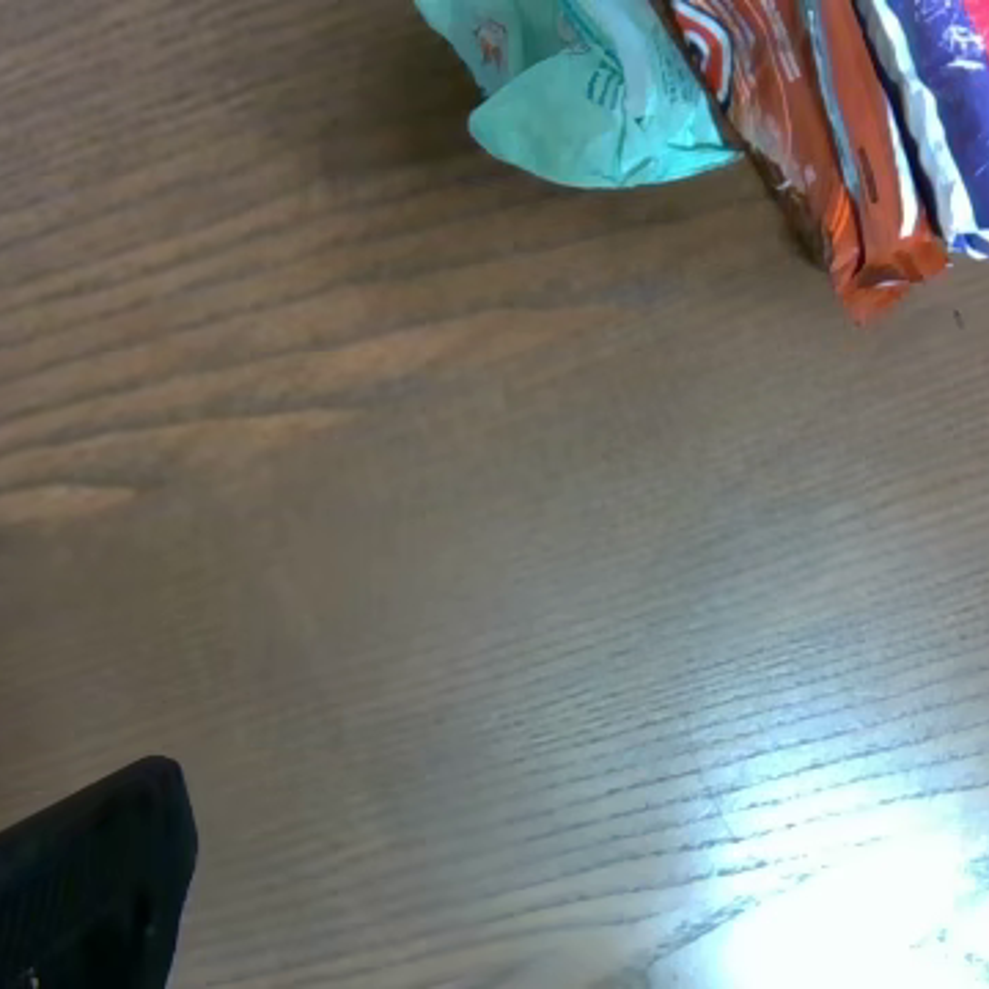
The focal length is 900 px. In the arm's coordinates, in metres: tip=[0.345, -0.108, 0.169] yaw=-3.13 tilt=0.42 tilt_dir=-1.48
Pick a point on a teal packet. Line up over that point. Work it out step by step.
Teal packet: at (592, 114)
Spot straight below the gripper: (625, 585)
Error right in the picture ≈ -0.009 m
Error up in the picture ≈ 0.123 m
Picture right, in the arm's axes = (cos(yaw), sin(yaw)) = (cos(-3.13), sin(-3.13)) = (-1.000, -0.012)
Picture up, in the arm's axes = (-sin(yaw), cos(yaw)) = (0.012, -1.000)
Move = error right × picture right + error up × picture up = -0.009 × (-1.000, -0.012) + 0.123 × (0.012, -1.000) = (0.010, -0.123) m
Goal = tip + move = (0.345, -0.108) + (0.010, -0.123) = (0.355, -0.231) m
Length of the move = √(0.010² + (-0.123)²) = 0.123 m
Lined up to begin with (within 0.02 m)? 0.123 ≥ 0.02, so no
